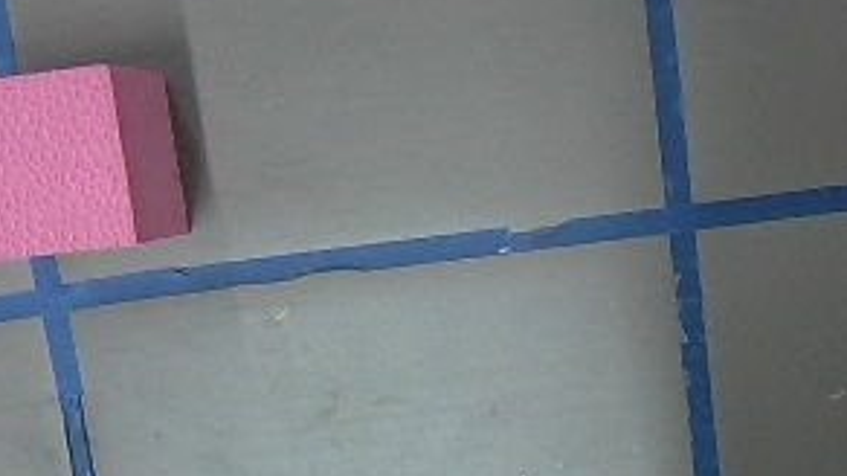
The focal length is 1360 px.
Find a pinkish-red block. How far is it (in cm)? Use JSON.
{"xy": [59, 155], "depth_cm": 44.2}
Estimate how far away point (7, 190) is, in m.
0.445
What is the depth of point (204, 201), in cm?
50.6
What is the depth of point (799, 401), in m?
0.514
